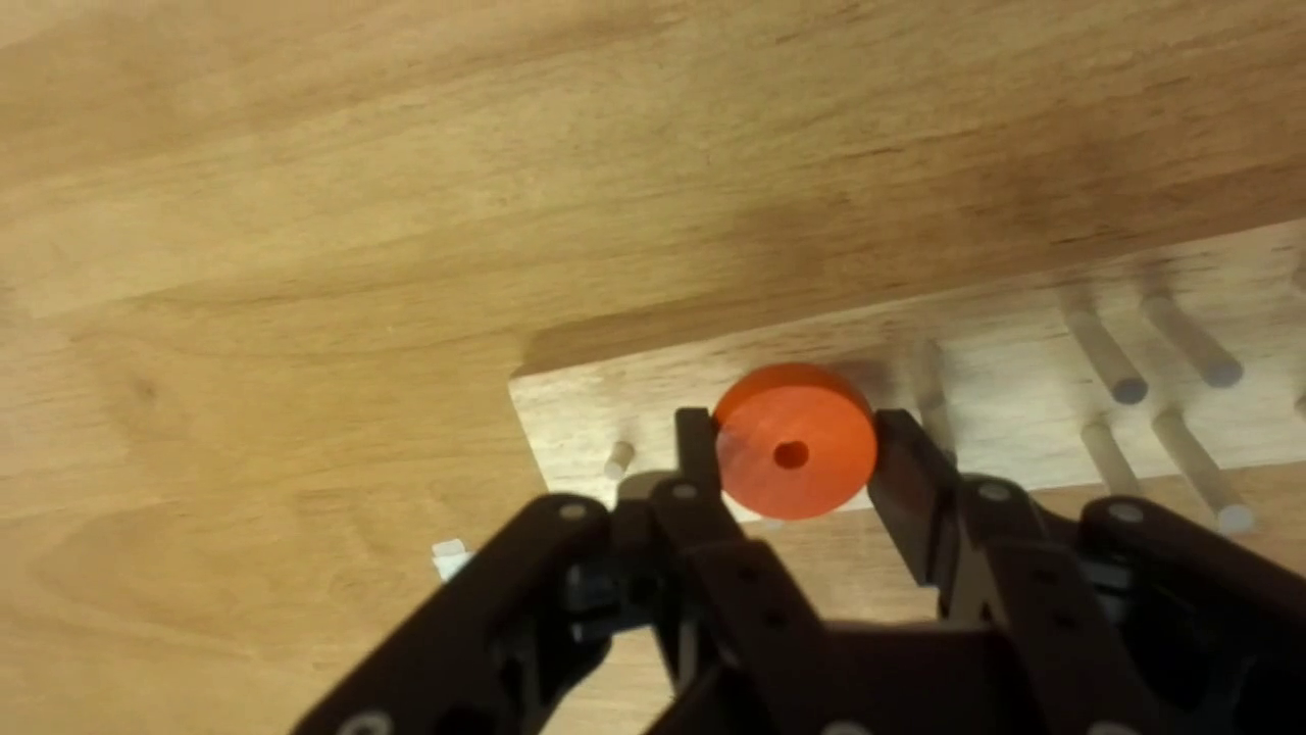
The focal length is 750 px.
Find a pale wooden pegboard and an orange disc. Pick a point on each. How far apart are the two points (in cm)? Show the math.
Pale wooden pegboard: at (1000, 404), depth ≈ 17.3 cm
Orange disc: at (817, 482), depth ≈ 16.2 cm
Gap in the image plane ≈ 4.8 cm
Depth gap = 17.3 - 16.2 = 1.1 cm
Straight-line distance = sqrt(gap in the image plane^2 + depth gap^2) = sqrt(4.8^2 + 1.1^2) = 4.9 cm
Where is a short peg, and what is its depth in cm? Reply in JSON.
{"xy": [618, 460], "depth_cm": 20.4}
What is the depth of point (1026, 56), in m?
0.15
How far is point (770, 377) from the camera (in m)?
0.16
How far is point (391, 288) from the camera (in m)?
0.22
